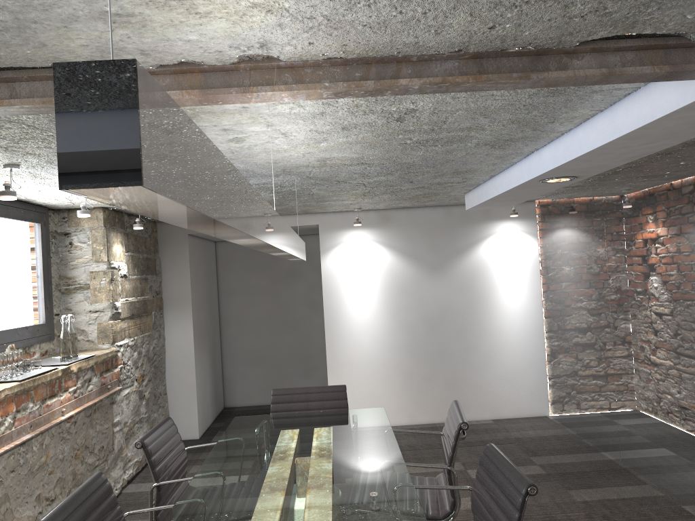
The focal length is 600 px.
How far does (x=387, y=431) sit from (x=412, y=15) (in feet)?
7.28

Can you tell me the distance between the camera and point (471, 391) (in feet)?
19.6

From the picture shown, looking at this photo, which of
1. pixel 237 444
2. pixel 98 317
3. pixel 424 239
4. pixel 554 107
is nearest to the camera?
pixel 554 107

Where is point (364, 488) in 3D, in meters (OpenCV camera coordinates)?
(0.07, 0.88, 2.32)

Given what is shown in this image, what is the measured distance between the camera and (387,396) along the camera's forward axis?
5.95m

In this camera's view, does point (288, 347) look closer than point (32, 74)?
No

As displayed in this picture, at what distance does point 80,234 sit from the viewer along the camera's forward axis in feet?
14.9

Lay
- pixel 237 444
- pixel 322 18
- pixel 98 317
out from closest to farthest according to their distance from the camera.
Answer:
pixel 322 18 < pixel 237 444 < pixel 98 317

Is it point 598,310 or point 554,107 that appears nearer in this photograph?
point 554,107

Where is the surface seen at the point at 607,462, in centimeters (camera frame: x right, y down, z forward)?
(195, 152, 451)

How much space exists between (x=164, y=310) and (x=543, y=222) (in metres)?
3.79

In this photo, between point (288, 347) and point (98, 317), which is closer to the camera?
point (98, 317)

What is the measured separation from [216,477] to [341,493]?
1.97ft

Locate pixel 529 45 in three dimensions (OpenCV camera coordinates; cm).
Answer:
(51, -61, 169)

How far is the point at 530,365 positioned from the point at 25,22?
217 inches

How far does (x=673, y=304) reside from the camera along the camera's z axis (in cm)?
367

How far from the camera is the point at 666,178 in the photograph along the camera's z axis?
3.66 m

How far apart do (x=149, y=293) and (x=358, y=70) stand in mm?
4289

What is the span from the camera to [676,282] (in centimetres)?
363

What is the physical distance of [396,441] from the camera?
9.55 ft

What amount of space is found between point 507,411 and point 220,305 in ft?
11.6

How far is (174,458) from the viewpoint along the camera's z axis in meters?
3.00

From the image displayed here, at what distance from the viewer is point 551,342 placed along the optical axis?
229 inches
